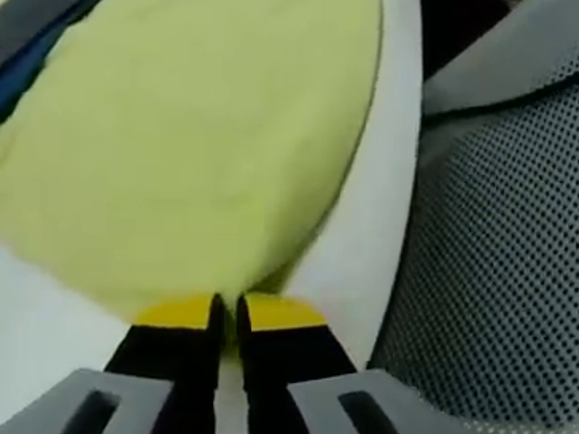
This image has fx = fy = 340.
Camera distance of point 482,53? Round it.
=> ~7 inches
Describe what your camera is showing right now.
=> A yellow-green cloth lies on a white surface with my gripper's two yellow-tipped fingers at its edge, and there is grey mesh material on the right.
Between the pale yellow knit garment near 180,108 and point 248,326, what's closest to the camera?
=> Point 248,326
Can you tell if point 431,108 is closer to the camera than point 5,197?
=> No
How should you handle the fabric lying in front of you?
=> Pinch it gently by the edge and lift slowly so it doesn't slip or snag.
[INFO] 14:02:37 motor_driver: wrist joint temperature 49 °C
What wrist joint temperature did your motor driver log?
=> The logged wrist joint temperature was 49 °C.
